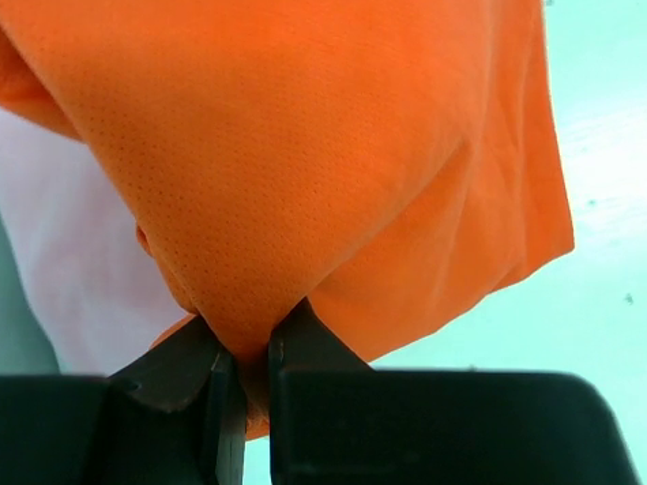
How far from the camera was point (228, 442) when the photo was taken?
0.312ft

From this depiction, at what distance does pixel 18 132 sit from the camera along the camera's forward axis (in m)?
0.28

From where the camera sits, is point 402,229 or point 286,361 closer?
point 286,361

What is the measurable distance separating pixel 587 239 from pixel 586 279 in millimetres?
22

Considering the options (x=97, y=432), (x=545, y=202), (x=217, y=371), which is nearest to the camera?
(x=97, y=432)

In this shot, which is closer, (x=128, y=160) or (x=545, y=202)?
(x=128, y=160)

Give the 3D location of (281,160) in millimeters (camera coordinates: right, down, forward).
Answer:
(-9, -18, 116)

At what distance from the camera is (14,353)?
1.297 feet

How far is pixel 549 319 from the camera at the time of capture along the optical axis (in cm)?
30.5

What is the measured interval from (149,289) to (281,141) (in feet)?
0.65

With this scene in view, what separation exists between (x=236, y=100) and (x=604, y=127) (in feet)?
0.81

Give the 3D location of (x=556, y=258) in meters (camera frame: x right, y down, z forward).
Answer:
(0.127, 0.008, 0.301)

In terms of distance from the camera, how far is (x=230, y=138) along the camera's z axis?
0.11 meters

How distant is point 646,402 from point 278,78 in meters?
0.29

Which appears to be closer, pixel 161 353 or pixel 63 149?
pixel 161 353

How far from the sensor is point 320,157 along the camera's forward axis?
0.400 ft

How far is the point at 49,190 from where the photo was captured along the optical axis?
0.943 feet

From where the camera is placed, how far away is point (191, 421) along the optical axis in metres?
0.06

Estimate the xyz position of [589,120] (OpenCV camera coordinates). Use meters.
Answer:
(0.142, -0.066, 0.293)

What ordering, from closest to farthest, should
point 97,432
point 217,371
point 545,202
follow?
point 97,432 < point 217,371 < point 545,202

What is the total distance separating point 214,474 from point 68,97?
0.07 meters

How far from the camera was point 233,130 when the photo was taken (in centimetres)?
11.2

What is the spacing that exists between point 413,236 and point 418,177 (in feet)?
0.10
